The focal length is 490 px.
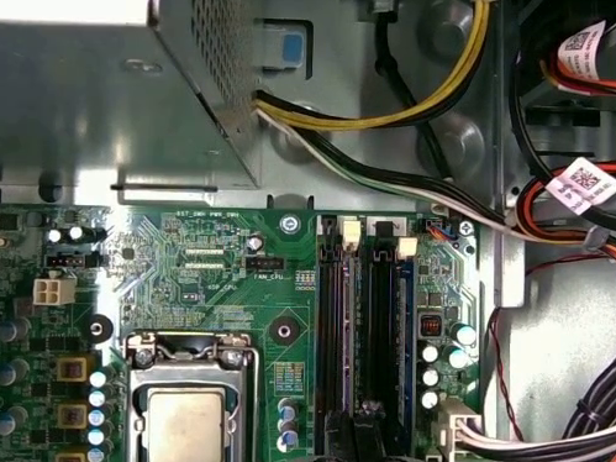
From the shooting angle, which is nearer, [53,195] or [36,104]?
[36,104]

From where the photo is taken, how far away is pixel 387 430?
18.3 centimetres

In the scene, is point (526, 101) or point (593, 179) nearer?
point (593, 179)

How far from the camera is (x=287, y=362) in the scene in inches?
7.75

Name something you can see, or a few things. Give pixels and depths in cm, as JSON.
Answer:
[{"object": "CPU socket", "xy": [185, 425], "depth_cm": 19.0}]

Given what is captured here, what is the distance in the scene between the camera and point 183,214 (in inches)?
7.87

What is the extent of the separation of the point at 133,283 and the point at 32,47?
0.143 metres

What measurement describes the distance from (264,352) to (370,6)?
0.154 meters

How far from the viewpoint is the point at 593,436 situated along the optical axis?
14.6cm

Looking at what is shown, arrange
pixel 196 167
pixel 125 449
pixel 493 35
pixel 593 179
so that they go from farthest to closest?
pixel 493 35, pixel 125 449, pixel 196 167, pixel 593 179

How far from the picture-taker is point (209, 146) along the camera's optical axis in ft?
0.416

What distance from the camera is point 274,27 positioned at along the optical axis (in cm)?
21.5

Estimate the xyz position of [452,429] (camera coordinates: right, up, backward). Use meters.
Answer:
(0.052, -0.072, -0.174)

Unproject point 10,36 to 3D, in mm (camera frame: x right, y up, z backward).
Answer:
(-38, 25, -63)

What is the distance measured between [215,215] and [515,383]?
0.491ft

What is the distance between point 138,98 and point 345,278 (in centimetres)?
12.4

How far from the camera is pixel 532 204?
17.8 cm

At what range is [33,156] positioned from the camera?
0.485ft
